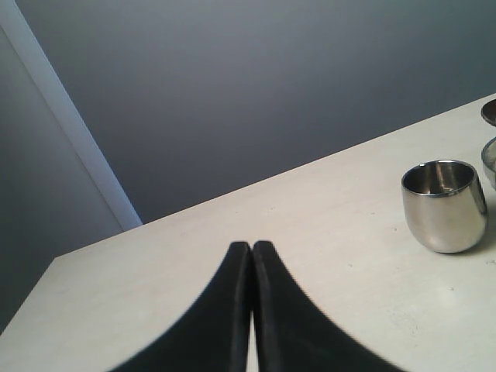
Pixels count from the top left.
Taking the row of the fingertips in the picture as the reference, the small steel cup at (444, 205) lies above it.
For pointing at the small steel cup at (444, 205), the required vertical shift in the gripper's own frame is down.
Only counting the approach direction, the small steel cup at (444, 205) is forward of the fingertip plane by 23.5 cm.
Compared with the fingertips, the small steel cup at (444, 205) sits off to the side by 19.0 cm to the right.
